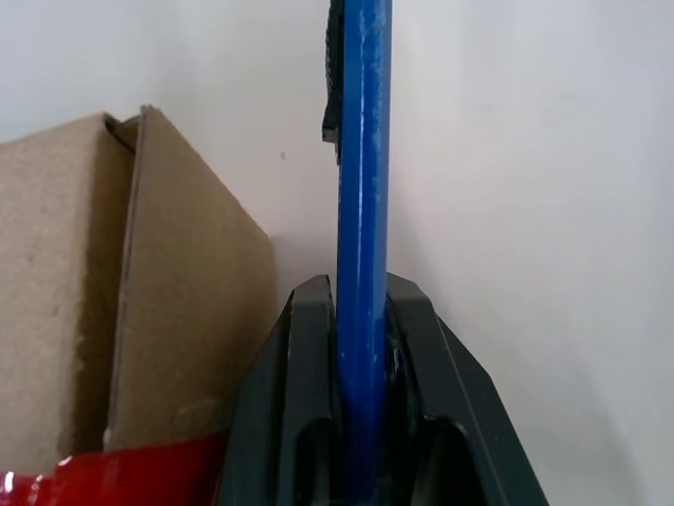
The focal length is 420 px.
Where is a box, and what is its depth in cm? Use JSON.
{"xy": [139, 279], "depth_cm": 6.1}
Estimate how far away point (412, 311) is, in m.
0.071
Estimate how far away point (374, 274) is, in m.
0.061
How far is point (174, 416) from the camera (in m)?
0.061
